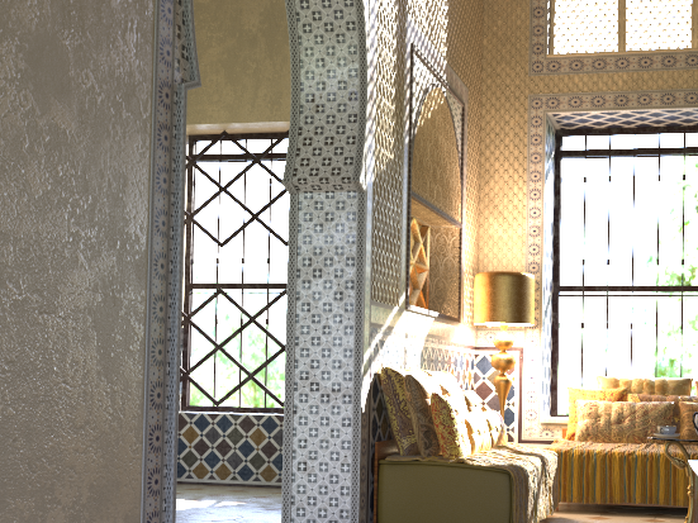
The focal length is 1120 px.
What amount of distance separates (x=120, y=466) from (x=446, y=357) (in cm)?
735

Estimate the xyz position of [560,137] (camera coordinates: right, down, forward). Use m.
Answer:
(2.90, -1.70, 15.36)

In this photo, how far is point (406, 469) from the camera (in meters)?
9.83

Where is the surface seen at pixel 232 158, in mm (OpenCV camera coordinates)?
(-1645, -1450, 16448)

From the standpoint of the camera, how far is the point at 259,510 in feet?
40.7

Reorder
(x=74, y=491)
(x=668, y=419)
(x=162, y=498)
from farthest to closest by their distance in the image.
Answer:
(x=668, y=419), (x=162, y=498), (x=74, y=491)

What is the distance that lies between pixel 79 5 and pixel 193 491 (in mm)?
9774

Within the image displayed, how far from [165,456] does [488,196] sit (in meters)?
8.98

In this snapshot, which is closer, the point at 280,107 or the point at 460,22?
the point at 460,22

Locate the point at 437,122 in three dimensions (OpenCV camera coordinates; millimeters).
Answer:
(980, -1522, 12424)

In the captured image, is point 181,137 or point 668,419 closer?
point 181,137

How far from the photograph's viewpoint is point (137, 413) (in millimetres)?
6029

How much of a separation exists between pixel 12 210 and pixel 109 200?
819mm

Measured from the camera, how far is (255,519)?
11593 millimetres

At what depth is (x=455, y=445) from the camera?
9.86m

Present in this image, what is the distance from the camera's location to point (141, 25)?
6.17 metres

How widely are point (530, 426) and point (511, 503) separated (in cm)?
468

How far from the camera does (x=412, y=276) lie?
41.1ft

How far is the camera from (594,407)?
13166mm

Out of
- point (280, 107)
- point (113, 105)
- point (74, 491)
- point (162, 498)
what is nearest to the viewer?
point (74, 491)

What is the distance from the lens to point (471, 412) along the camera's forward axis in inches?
444

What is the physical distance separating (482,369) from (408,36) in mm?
4867

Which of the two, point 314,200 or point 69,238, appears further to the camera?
point 314,200
